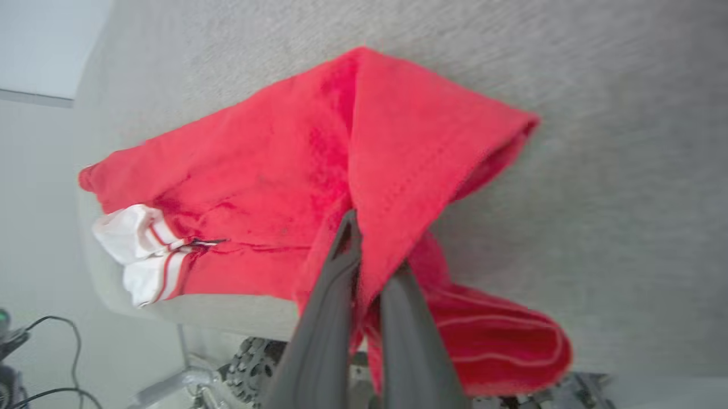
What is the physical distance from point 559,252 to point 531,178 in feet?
0.106

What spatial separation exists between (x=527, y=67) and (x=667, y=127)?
53mm

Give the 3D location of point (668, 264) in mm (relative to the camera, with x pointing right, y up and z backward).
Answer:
(110, -23, -93)

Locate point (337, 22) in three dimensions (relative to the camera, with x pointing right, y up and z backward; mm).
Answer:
(-14, 102, -157)

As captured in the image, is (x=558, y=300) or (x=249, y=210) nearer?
(x=558, y=300)

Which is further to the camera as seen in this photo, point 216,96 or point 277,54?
point 216,96

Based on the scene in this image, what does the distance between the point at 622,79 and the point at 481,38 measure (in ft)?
0.182

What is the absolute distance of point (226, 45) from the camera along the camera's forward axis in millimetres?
217

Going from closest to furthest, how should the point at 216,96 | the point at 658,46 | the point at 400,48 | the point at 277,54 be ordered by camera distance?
the point at 658,46, the point at 400,48, the point at 277,54, the point at 216,96

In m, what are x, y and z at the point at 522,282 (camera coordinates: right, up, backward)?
(0.068, -0.035, -0.116)

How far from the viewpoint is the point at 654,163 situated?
0.309 ft

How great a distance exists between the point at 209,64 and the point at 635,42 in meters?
0.273

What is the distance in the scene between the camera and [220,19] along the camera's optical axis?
0.722 ft

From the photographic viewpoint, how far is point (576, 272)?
0.109 meters

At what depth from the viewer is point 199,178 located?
0.702 ft

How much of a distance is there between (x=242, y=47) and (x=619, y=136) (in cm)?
23.3

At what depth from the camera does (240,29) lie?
206mm

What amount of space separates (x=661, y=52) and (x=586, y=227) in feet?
0.218

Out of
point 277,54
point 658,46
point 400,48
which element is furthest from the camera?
point 277,54

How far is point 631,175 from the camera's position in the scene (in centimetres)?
9.8

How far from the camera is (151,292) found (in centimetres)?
25.5

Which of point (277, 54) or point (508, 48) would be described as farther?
point (277, 54)

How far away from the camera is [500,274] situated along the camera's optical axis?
0.396 feet
